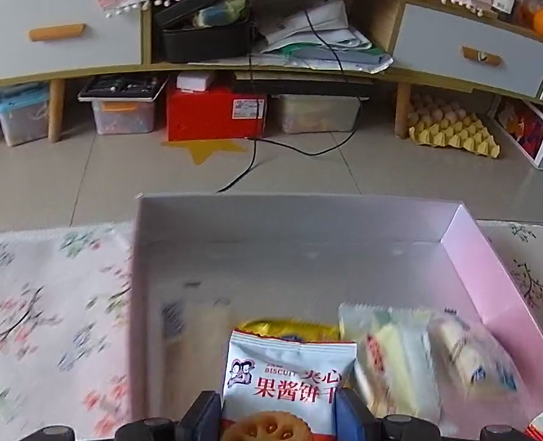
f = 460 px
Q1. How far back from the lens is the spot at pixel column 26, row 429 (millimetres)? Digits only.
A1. 203

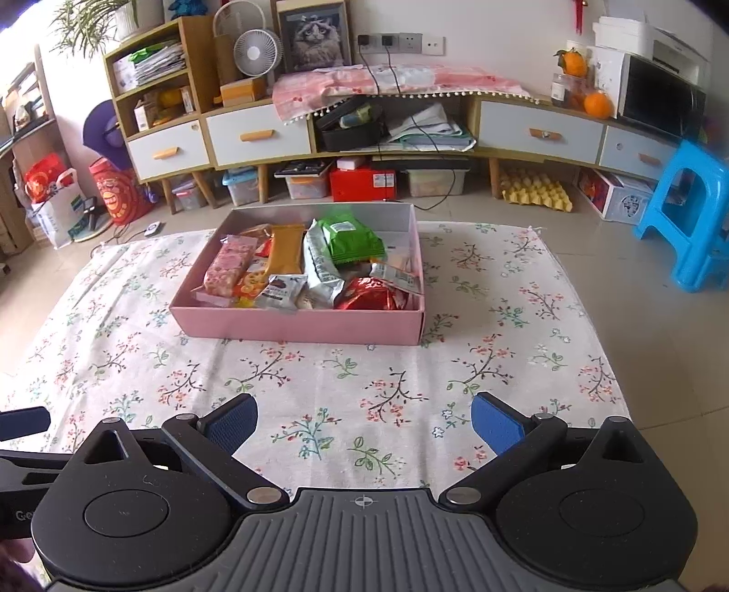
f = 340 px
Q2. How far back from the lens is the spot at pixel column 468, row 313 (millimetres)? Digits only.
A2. 336

